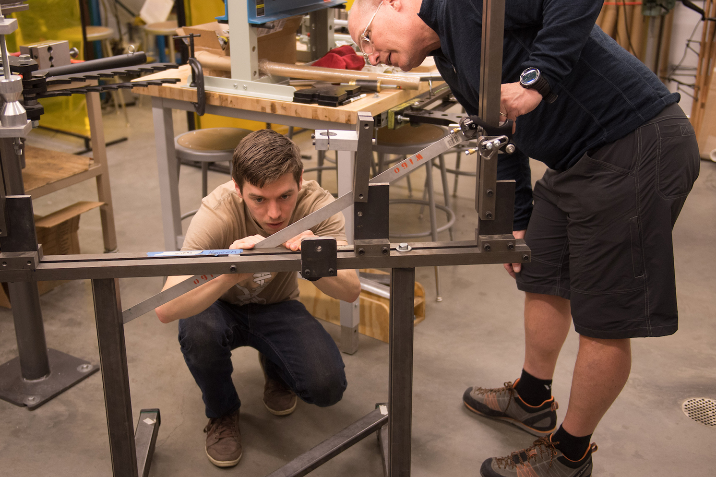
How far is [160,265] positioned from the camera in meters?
1.34

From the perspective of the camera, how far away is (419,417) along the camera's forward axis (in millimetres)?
2153

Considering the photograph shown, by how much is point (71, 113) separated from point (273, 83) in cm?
236

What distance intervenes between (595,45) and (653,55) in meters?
2.94

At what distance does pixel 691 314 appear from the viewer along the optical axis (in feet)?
8.78

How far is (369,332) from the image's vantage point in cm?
255

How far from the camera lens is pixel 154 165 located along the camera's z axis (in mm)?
4051

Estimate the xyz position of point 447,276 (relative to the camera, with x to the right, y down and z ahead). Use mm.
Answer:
(359, 151, 2972)

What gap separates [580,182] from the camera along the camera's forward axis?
1630 millimetres

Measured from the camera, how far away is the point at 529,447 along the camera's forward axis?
79.9 inches

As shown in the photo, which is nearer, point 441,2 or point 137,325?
point 441,2

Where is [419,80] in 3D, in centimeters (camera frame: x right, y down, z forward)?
(20, -52, 240)

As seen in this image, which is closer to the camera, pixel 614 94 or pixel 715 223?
pixel 614 94

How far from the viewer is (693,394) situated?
2.25 metres

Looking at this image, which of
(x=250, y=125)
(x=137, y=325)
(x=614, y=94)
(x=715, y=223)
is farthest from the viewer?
(x=250, y=125)

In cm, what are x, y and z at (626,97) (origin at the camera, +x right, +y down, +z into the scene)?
(56, -29, 154)

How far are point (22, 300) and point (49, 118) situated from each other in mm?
2392

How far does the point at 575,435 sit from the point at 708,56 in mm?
2997

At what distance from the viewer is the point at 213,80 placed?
7.78 ft

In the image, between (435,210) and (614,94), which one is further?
(435,210)

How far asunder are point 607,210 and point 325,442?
35.5 inches

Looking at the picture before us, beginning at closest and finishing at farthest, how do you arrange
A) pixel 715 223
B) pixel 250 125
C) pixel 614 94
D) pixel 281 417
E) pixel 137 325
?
pixel 614 94
pixel 281 417
pixel 137 325
pixel 715 223
pixel 250 125

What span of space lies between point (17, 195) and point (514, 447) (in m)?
1.45
